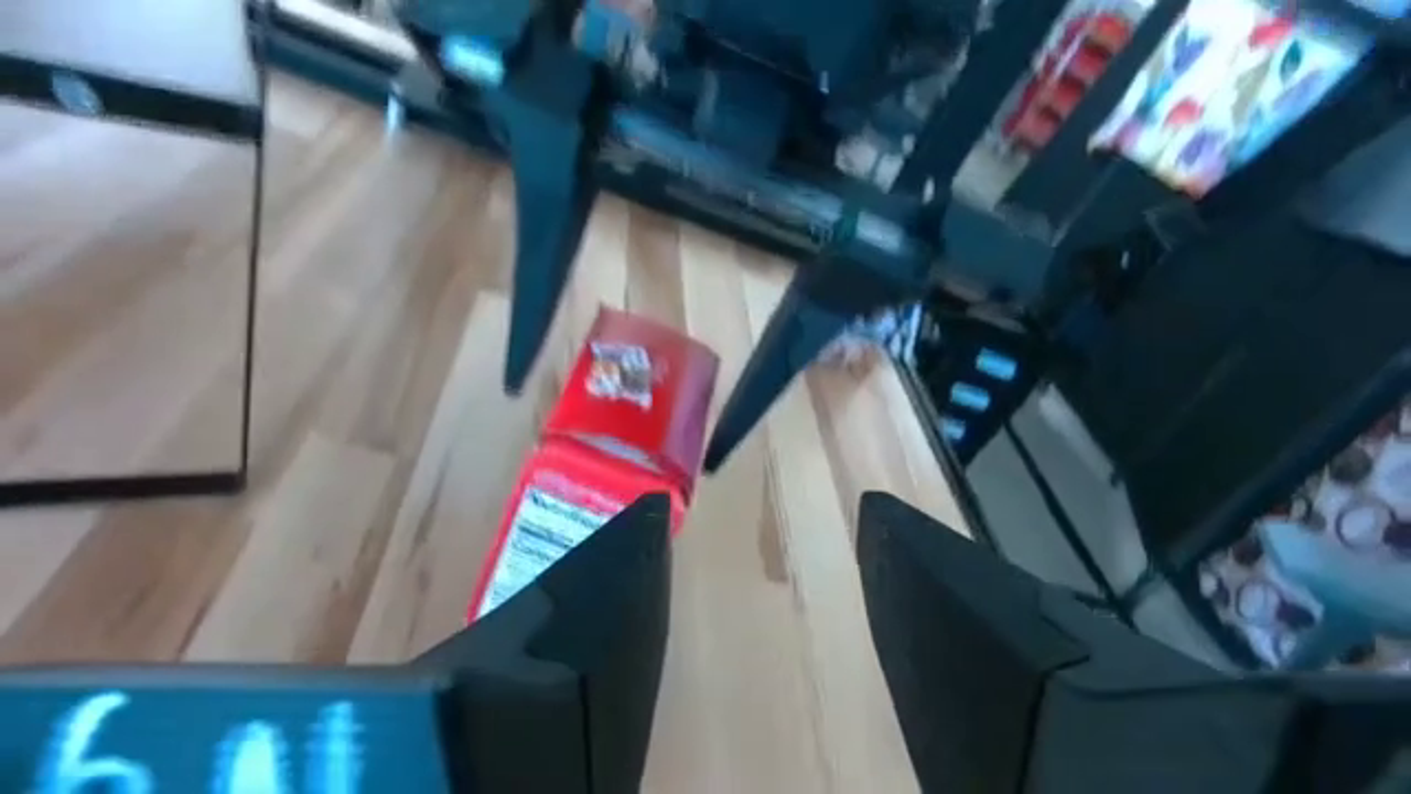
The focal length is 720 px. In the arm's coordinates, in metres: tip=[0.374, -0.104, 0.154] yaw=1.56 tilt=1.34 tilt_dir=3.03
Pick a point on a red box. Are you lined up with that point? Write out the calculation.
Red box: at (620, 451)
Spot straight below the gripper: below the image
Offset right in the image ≈ -0.018 m
Offset up in the image ≈ 0.059 m
Image right, in the arm's axes = (cos(yaw), sin(yaw)) = (cos(1.56), sin(1.56)) = (0.011, 1.000)
Image up, in the arm's axes = (-sin(yaw), cos(yaw)) = (-1.000, 0.011)
Move = offset right × image right + offset up × image up = -0.018 × (0.011, 1.000) + 0.059 × (-1.000, 0.011) = (-0.059, -0.017) m
Target = tip + move = (0.374, -0.104) + (-0.059, -0.017) = (0.315, -0.121) m
Distance to move = √((-0.059)² + (-0.017)²) = 0.061 m
Lined up (within 0.02 m)? 0.061 ≥ 0.02, so no
